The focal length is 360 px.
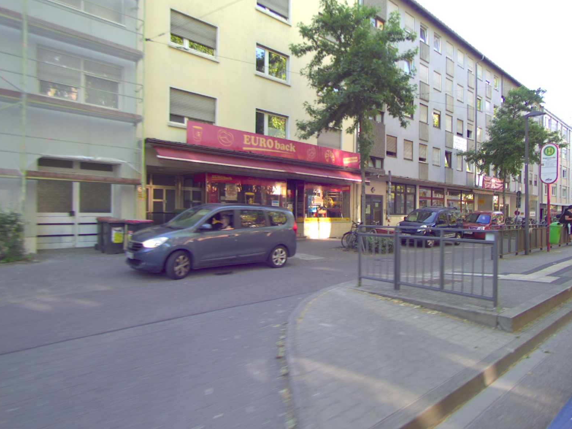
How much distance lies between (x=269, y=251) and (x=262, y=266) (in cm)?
49

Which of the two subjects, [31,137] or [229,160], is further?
[229,160]

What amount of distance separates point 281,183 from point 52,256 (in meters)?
9.50

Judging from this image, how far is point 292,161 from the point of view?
1632cm

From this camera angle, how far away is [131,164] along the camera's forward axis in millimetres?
12159

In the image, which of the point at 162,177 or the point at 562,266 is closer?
the point at 562,266

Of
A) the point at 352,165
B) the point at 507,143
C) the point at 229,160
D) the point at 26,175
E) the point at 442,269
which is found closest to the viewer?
the point at 442,269

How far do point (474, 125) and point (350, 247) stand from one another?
23241mm

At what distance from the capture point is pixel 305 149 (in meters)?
16.8

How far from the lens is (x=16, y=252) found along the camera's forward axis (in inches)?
373

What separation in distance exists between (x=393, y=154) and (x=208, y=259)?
1756 cm

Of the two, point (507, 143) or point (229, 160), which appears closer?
point (229, 160)

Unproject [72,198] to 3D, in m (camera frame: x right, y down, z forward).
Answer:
(-7.00, -0.51, 12.04)

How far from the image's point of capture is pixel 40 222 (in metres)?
11.4

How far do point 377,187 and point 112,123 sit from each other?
15.1 metres

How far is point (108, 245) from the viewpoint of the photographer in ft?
36.9

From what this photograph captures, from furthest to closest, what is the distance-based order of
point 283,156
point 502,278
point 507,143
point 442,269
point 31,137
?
point 507,143 → point 283,156 → point 31,137 → point 442,269 → point 502,278

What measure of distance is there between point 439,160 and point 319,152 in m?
13.8

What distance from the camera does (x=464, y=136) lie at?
29.7 meters

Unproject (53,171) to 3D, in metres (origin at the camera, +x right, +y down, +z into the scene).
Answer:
(-7.39, -1.32, 11.74)

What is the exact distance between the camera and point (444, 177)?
27.4m

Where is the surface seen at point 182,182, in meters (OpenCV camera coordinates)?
(-4.61, -1.39, 16.27)

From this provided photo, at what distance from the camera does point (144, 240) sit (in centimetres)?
783
